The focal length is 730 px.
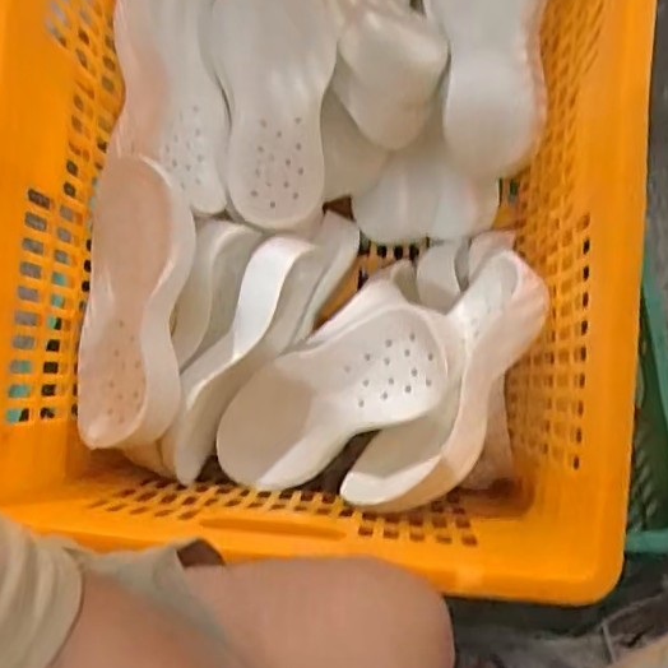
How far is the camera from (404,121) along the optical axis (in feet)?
2.504

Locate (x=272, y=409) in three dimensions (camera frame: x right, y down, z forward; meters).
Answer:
(-0.061, 0.075, 0.718)

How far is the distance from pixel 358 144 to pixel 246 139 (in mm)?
115

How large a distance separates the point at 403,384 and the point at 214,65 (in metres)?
0.363

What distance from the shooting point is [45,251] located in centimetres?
60.7

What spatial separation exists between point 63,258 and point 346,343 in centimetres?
26.5

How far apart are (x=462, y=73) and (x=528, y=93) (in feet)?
0.222

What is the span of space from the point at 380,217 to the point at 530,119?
0.194 metres

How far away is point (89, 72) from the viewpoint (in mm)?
665

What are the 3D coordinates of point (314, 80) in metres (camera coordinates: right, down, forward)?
(-0.019, -0.245, 0.709)

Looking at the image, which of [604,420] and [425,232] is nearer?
[604,420]

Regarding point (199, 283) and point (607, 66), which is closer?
point (607, 66)

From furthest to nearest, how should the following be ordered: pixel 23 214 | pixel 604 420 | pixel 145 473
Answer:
pixel 145 473 > pixel 23 214 > pixel 604 420

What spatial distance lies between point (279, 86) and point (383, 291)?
22.4cm

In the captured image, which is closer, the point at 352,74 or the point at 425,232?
the point at 352,74

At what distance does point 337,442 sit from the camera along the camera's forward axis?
2.262 feet

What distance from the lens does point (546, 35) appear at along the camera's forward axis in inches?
32.12

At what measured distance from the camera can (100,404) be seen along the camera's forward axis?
67.3 cm

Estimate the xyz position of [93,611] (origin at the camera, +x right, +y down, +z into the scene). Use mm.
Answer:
(-104, 120, 314)

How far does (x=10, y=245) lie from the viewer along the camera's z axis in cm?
56.2

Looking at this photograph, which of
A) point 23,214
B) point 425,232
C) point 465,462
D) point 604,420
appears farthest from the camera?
point 425,232

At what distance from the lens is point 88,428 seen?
2.171ft

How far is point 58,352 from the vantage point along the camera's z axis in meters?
0.653
